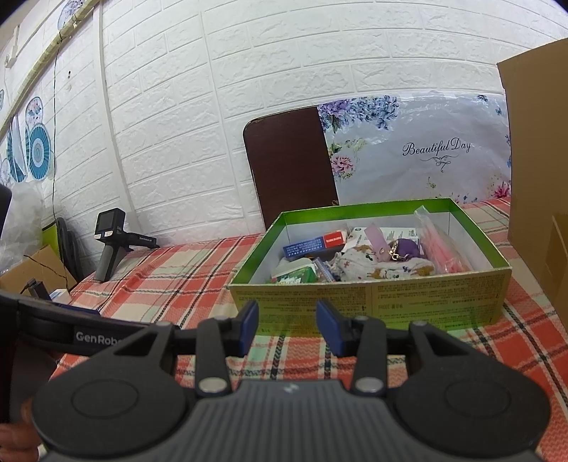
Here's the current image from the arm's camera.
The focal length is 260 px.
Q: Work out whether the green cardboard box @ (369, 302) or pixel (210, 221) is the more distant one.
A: pixel (210, 221)
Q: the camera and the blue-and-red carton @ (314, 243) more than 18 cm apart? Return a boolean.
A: true
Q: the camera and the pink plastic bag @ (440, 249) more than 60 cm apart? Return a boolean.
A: false
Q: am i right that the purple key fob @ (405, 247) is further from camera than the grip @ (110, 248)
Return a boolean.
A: false
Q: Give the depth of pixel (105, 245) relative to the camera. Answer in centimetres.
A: 53.5 cm
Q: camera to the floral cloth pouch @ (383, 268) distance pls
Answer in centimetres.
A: 24.0 cm
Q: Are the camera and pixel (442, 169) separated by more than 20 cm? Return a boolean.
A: true
